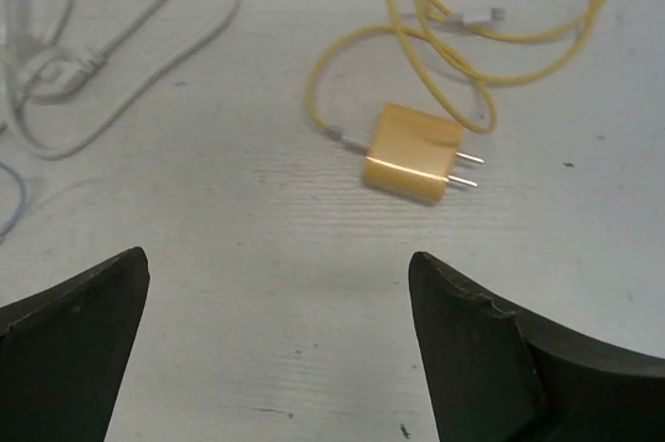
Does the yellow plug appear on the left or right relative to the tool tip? Right.
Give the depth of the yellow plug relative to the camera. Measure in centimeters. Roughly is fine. 24 cm.
